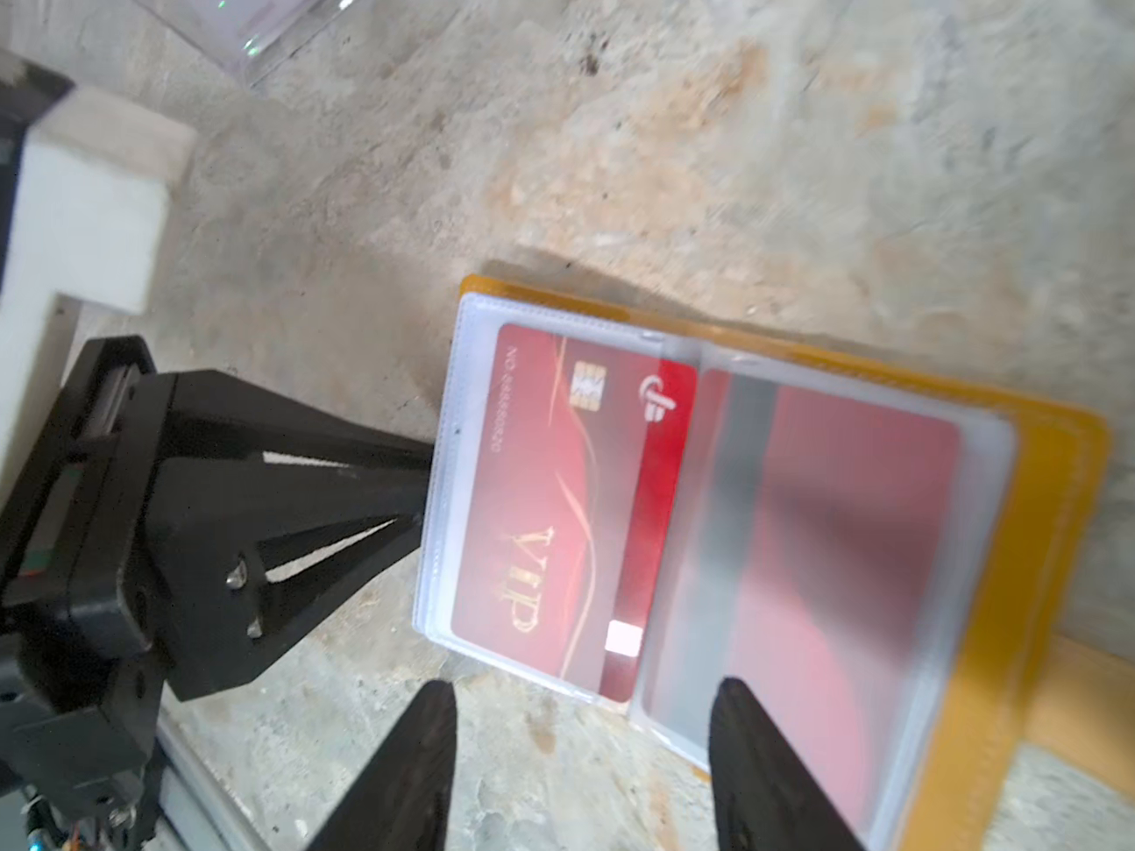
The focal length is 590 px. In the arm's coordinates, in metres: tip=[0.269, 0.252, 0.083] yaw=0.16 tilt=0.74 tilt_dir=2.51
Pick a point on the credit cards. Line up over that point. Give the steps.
Credit cards: pixel (562, 503)
Spot straight below the gripper: (695, 605)
Gap right in the picture: about -0.034 m
Gap up in the picture: about 0.022 m
Picture right, in the arm's axes = (cos(yaw), sin(yaw)) = (cos(0.16), sin(0.16)) = (0.987, 0.159)
Picture up, in the arm's axes = (-sin(yaw), cos(yaw)) = (-0.159, 0.987)
Move = gap right * picture right + gap up * picture up = -0.034 * (0.987, 0.159) + 0.022 * (-0.159, 0.987) = (-0.037, 0.016) m
Target = tip + move = (0.269, 0.252) + (-0.037, 0.016) = (0.232, 0.268) m
Distance to move = sqrt((-0.037)^2 + 0.016^2) = 0.040 m
Lined up before the move (within 0.02 m)? 0.040 >= 0.02, so no
